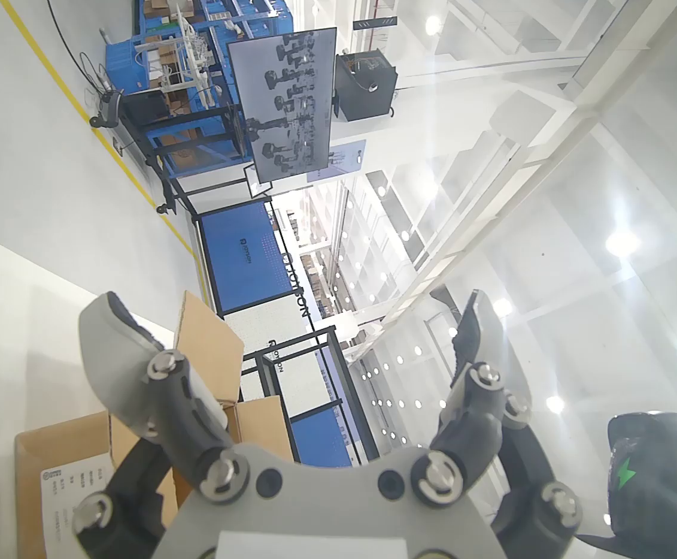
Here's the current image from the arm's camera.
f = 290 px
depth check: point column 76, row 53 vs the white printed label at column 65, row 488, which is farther point column 76, row 53
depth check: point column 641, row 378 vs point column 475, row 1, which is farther point column 641, row 378
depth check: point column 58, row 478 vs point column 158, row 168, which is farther point column 158, row 168
